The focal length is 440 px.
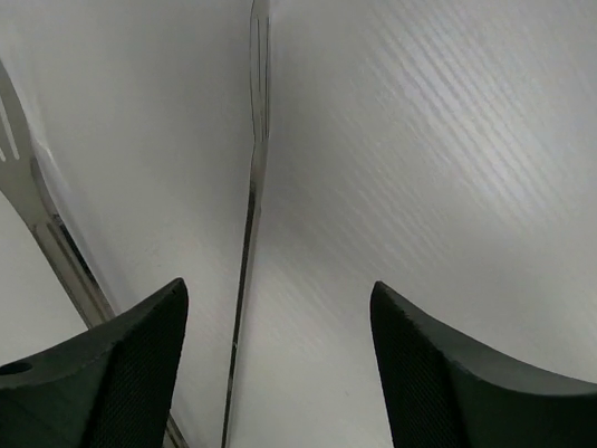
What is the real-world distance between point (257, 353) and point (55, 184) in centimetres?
13.5

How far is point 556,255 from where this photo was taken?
205 millimetres

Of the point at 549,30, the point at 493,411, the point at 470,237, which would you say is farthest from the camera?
the point at 470,237

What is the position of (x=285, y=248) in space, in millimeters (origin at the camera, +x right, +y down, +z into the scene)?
(-7, 12, 215)

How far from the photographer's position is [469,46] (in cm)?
18.0

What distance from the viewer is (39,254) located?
0.744 feet

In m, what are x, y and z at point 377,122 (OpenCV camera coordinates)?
(0.034, -0.044, 0.192)

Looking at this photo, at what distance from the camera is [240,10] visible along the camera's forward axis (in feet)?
0.595

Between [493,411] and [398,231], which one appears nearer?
[493,411]

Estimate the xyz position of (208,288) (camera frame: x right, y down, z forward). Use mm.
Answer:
(-47, 34, 226)

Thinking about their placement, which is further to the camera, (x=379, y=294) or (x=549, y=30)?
(x=549, y=30)

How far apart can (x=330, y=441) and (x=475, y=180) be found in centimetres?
16.9

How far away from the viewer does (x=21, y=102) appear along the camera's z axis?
0.658 feet

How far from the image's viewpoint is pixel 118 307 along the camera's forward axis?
0.234 meters

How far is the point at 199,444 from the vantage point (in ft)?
0.860

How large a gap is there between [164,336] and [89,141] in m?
0.128

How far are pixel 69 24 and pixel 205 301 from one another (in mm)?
143

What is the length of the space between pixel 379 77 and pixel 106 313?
183 millimetres

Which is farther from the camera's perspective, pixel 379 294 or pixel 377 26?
pixel 377 26

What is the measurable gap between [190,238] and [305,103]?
0.283ft

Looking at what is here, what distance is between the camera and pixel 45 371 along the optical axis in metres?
0.068

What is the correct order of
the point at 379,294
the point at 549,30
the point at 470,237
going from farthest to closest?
1. the point at 470,237
2. the point at 549,30
3. the point at 379,294

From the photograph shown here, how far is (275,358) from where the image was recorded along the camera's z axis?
0.237 metres
